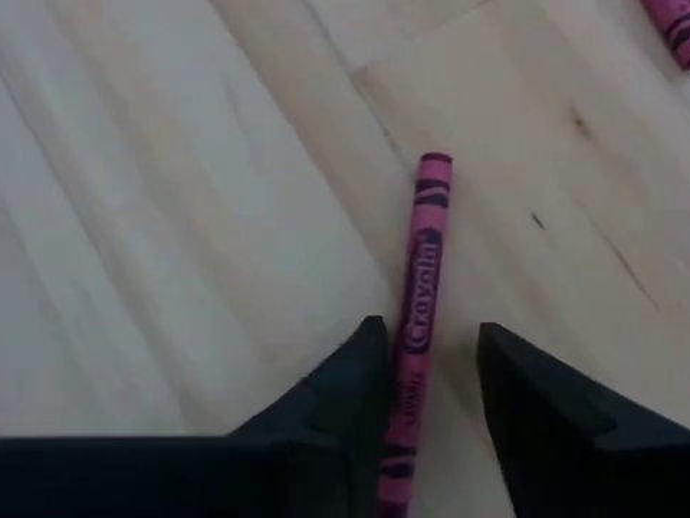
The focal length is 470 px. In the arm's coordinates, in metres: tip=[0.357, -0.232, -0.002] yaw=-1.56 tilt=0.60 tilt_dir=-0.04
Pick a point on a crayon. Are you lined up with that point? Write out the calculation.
Crayon: pixel (419, 281)
Going straight down, the gripper lands at: (437, 340)
Offset right in the picture ~ -0.005 m
Offset up in the picture ~ 0.012 m
Picture right, in the arm's axes = (cos(yaw), sin(yaw)) = (cos(-1.56), sin(-1.56)) = (0.011, -1.000)
Picture up, in the arm's axes = (-sin(yaw), cos(yaw)) = (1.000, 0.011)
Move = offset right * picture right + offset up * picture up = -0.005 * (0.011, -1.000) + 0.012 * (1.000, 0.011) = (0.012, 0.005) m
New position = tip + move = (0.357, -0.232) + (0.012, 0.005) = (0.369, -0.227) m
Distance to move = sqrt(0.012**2 + 0.005**2) = 0.013 m
Lined up (within 0.02 m)? 0.013 < 0.02, so yes
